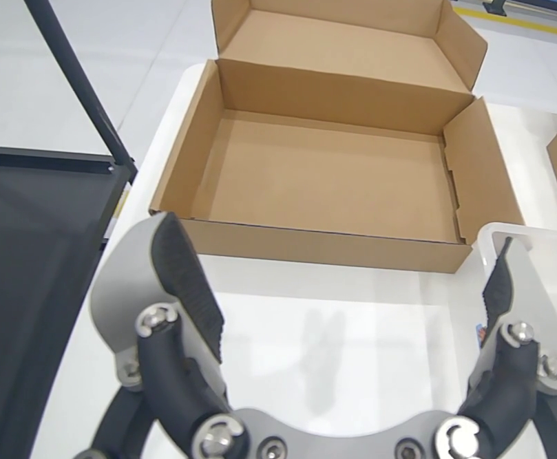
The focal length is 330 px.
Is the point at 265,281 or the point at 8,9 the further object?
the point at 8,9

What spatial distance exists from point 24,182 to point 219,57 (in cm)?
45.0

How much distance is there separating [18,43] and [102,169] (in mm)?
1206

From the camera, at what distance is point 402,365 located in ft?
0.900

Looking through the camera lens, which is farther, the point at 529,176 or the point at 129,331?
the point at 529,176

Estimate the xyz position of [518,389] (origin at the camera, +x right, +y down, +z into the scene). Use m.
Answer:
(0.053, 0.036, 0.065)

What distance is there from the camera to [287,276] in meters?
0.318

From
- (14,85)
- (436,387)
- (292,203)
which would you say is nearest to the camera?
(436,387)

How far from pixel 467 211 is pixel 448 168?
0.244 ft

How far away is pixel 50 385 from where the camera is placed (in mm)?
438

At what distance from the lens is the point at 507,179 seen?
285 millimetres

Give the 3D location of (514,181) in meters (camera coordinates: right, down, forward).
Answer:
(0.301, -0.062, 0.379)

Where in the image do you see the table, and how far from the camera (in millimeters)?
[518, 150], 406 millimeters

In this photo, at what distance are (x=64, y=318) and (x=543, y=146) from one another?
28.07 inches

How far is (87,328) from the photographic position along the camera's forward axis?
296 mm

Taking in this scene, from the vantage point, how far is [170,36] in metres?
1.399

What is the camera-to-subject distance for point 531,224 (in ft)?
1.141

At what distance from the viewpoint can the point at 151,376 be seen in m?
0.079
